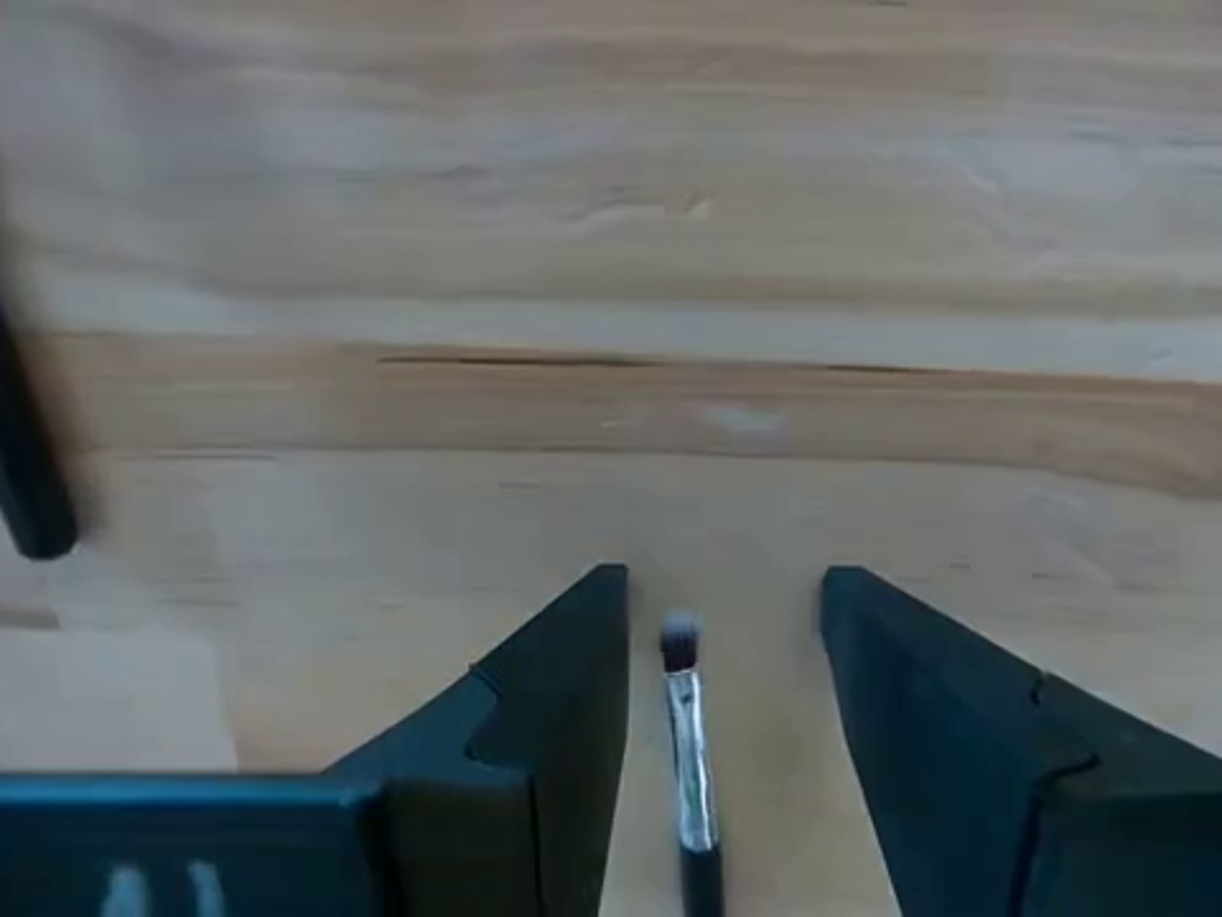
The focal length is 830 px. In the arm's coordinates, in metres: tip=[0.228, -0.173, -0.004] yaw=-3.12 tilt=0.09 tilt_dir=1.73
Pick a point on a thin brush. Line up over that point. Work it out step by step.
Thin brush: pixel (686, 739)
Where the gripper would land: (746, 604)
Gap right in the image ~ -0.008 m
Gap up in the image ~ -0.021 m
Image right, in the arm's axes = (cos(yaw), sin(yaw)) = (cos(-3.12), sin(-3.12)) = (-1.000, -0.022)
Image up, in the arm's axes = (-sin(yaw), cos(yaw)) = (0.022, -1.000)
Move = gap right * image right + gap up * image up = -0.008 * (-1.000, -0.022) + (-0.021) * (0.022, -1.000) = (0.008, 0.021) m
Target = tip + move = (0.228, -0.173) + (0.008, 0.021) = (0.236, -0.152) m
Distance to move = sqrt(0.008**2 + 0.021**2) = 0.022 m
Lined up before the move (within 0.02 m)? 0.022 >= 0.02, so no
